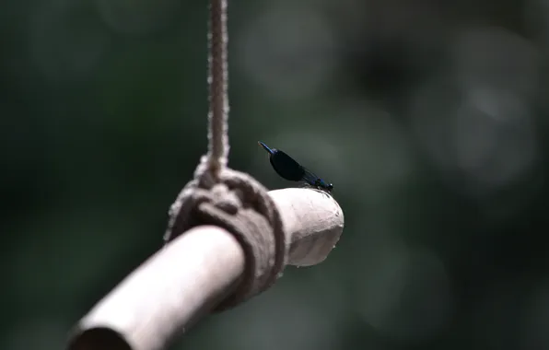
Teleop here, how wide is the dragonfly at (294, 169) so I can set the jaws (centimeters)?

1.0 cm

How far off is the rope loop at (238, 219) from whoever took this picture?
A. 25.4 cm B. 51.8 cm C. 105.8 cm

B

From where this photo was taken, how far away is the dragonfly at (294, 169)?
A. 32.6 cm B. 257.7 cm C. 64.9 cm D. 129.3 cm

C

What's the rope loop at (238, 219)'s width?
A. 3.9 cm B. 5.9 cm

B

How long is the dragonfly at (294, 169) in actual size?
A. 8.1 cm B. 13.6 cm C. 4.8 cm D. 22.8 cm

C

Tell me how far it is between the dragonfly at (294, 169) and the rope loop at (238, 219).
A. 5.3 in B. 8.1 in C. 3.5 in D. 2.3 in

A

